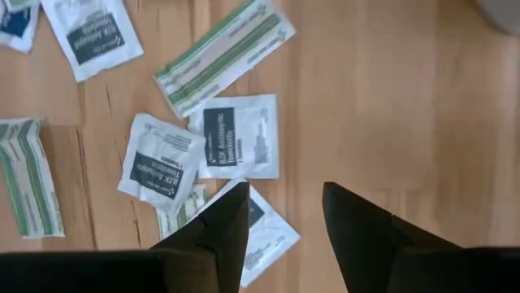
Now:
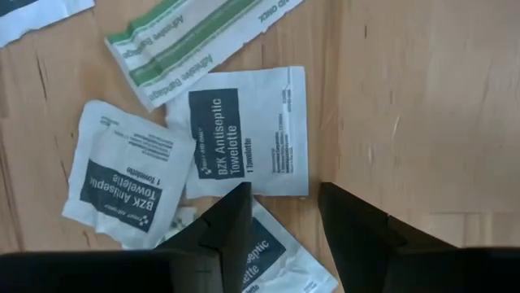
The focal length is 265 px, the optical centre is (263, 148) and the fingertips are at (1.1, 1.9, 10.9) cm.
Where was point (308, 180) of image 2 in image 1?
[279, 168]
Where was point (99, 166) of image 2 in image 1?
[143, 156]
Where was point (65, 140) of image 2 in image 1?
[121, 139]
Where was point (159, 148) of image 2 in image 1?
[183, 143]
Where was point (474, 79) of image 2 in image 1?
[388, 99]
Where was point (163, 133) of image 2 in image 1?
[186, 134]
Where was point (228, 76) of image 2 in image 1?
[229, 99]
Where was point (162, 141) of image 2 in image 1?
[185, 139]
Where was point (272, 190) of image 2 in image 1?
[255, 174]
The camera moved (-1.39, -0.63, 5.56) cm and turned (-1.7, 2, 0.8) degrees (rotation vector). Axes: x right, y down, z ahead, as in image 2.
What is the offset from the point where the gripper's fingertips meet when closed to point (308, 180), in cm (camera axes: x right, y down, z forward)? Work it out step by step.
Same point in image 1: (279, 168)
Lens distortion: small
With the camera's turn undone = (279, 168) rotated by (1.7, -2, -0.8) degrees = (270, 160)
Shift in x = 270 − 308 = -38 px
Pixels from centre = 270 − 263 = 7 px
Depth = (focal length × move right − pixels from centre × move ahead) / shift = (265 × (-1.39) − 7 × 5.56) / (-38) = (-368.35 − 38.92) / (-38) = -407.27 / (-38) = 10.7 cm
Right of the camera = (x − centre x) × depth / focal length = (308 − 263) × 10.7 / 265 = 1.8 cm
Down from the camera = (y − centre y) × depth / focal length = (180 − 148) × 10.7 / 265 = 1.3 cm
From the fingertips = (right, down, depth) − fingertips = (1.8, 1.3, 10.7) − (1.1, 1.9, 10.9) = (0.7, -0.6, -0.2) cm
Is that point where the fingertips would close? yes
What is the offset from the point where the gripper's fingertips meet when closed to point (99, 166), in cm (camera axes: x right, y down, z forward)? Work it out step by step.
Same point in image 1: (143, 156)
Lens distortion: small
With the camera's turn undone = (143, 156) rotated by (1.7, -2, -0.8) degrees = (132, 150)
Shift in x = 132 − 99 = 33 px
Pixels from centre = 132 − 263 = -131 px
Depth = (focal length × move right − pixels from centre × move ahead) / shift = (265 × (-1.39) − (-131) × 5.56) / 33 = (-368.35 − (-728.36)) / 33 = 360.01 / 33 = 10.9 cm
Right of the camera = (x − centre x) × depth / focal length = (99 − 263) × 10.9 / 265 = -6.7 cm
Down from the camera = (y − centre y) × depth / focal length = (166 − 148) × 10.9 / 265 = 0.7 cm
From the fingertips = (right, down, depth) − fingertips = (-6.7, 0.7, 10.9) − (1.1, 1.9, 10.9) = (-7.8, -1.2, 0.0) cm
Is that point where the fingertips would close? no
